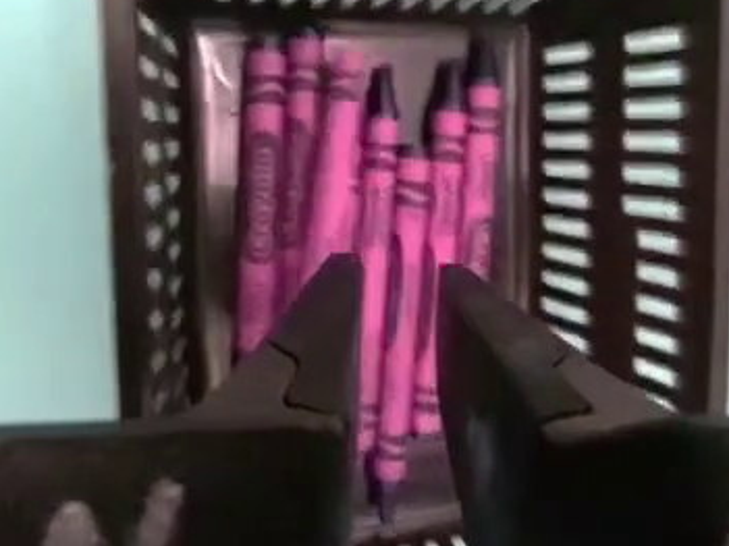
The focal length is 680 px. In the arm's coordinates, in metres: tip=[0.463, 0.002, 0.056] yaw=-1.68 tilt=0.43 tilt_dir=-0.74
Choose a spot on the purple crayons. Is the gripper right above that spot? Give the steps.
Purple crayons: pixel (291, 198)
Spot straight below the gripper: (324, 253)
Gap right in the image ≈ -0.012 m
Gap up in the image ≈ 0.014 m
Image right, in the arm's axes = (cos(yaw), sin(yaw)) = (cos(-1.68), sin(-1.68)) = (-0.109, -0.994)
Image up, in the arm's axes = (-sin(yaw), cos(yaw)) = (0.994, -0.109)
Move = gap right × image right + gap up × image up = -0.012 × (-0.109, -0.994) + 0.014 × (0.994, -0.109) = (0.015, 0.010) m
Target = tip + move = (0.463, 0.002) + (0.015, 0.010) = (0.478, 0.012) m
Distance to move = √(0.015² + 0.010²) = 0.018 m
Lined up (within 0.02 m)? 0.018 < 0.02, so yes
